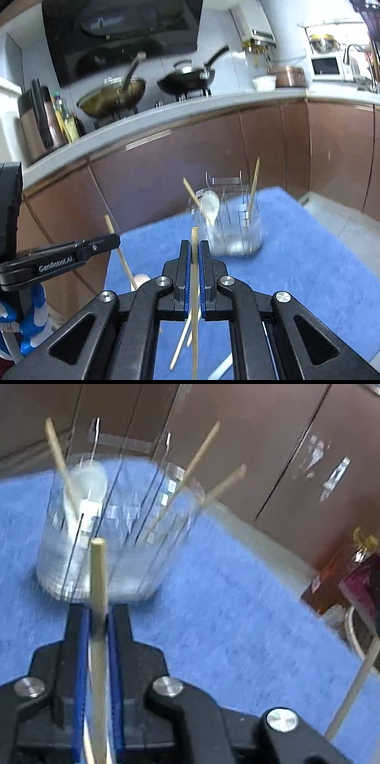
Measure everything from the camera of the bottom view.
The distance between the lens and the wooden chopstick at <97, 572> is 11 cm.
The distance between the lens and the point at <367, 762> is 39 cm.
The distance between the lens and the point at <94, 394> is 68 cm.
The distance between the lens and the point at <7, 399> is 46 cm.
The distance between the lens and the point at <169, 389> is 106 cm.
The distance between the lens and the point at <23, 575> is 37 cm.
